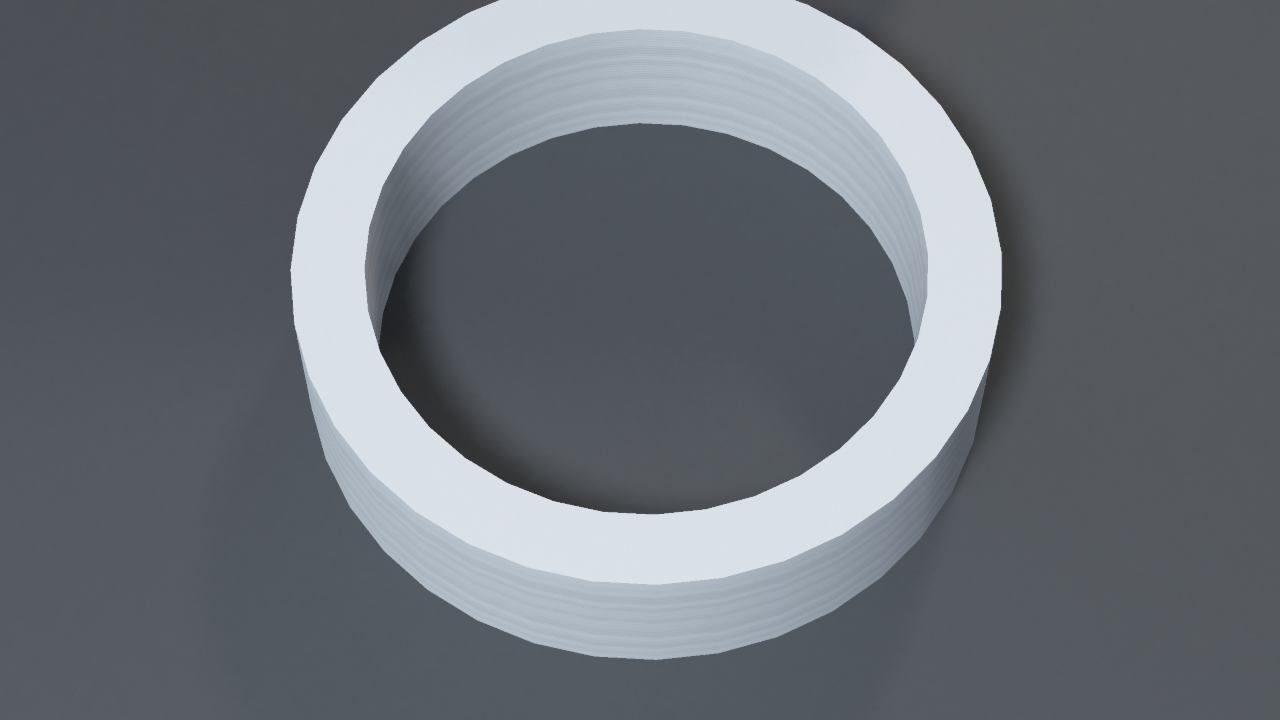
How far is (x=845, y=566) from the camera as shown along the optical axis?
15.91 inches

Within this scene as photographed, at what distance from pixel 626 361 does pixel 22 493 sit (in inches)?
3.38

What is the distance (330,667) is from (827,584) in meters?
0.067

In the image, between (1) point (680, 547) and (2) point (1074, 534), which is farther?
(2) point (1074, 534)

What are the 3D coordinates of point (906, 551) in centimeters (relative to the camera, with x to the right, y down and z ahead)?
(3.6, 2.6, 41.9)

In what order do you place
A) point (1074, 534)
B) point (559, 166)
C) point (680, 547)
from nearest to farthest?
point (680, 547), point (1074, 534), point (559, 166)

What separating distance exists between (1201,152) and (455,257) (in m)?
0.110

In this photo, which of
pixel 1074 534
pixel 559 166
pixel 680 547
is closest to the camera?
pixel 680 547

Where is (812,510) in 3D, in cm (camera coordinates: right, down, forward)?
(2.2, 1.9, 39.5)

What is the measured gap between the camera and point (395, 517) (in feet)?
1.326

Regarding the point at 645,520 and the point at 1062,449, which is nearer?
the point at 645,520

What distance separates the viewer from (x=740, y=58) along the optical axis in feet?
1.423

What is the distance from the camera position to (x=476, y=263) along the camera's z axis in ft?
1.448

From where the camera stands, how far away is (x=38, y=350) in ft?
1.426

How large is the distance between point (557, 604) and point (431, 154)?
2.82 inches

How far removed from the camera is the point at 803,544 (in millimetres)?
393

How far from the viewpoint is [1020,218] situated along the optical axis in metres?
0.445

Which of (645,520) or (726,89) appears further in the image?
(726,89)

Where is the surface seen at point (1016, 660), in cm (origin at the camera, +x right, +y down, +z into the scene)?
(5.0, 4.0, 41.1)

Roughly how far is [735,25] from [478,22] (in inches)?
1.43

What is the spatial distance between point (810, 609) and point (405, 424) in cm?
6.0

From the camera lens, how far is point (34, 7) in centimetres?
46.3

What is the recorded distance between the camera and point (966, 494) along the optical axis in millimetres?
423
